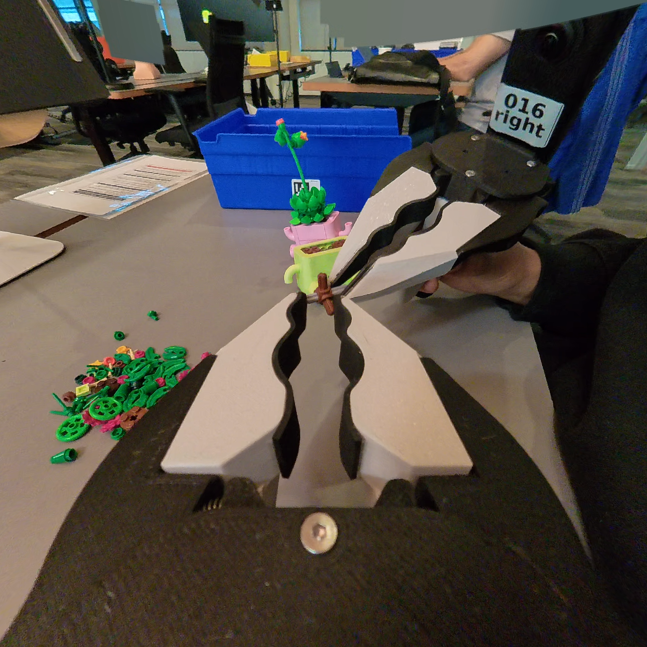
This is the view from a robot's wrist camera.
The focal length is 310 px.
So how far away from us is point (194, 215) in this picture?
Close to 45 centimetres.
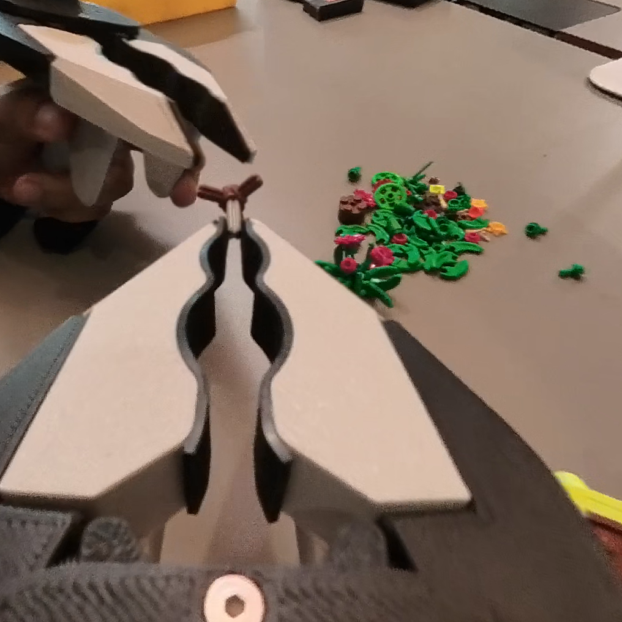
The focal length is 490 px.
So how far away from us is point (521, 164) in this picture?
Close to 34 centimetres.
